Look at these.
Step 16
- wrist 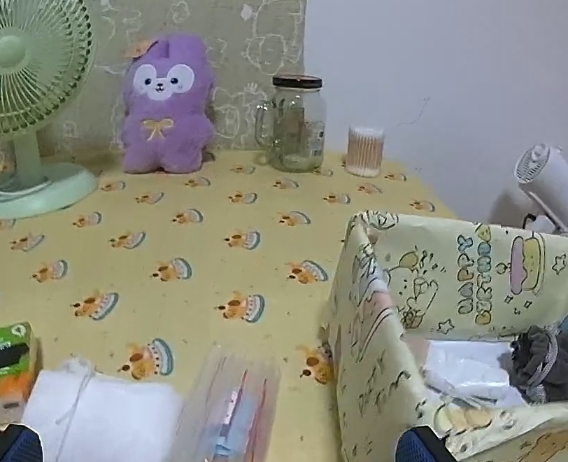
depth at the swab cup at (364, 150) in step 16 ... 63.8 centimeters.
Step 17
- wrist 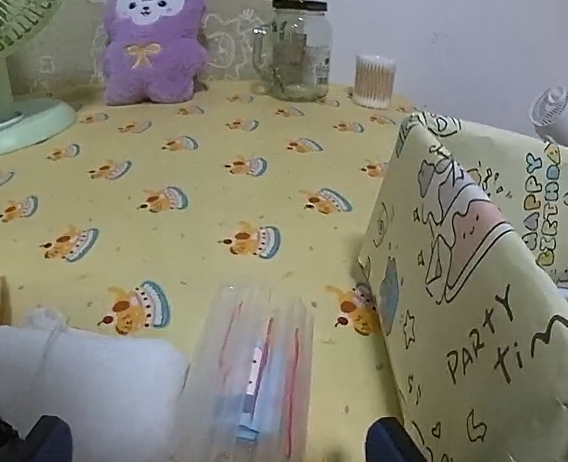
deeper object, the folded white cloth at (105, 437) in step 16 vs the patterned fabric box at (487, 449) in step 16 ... The folded white cloth.
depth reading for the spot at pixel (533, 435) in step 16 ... 11.6 centimeters.
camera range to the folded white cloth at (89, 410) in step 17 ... 13.0 centimeters.
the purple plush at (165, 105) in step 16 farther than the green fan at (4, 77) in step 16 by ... 21.7 centimeters.
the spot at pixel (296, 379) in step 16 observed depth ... 26.0 centimeters.
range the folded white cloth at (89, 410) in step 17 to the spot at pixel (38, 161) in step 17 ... 32.5 centimeters.
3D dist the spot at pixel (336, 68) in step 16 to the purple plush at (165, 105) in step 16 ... 29.8 centimeters.
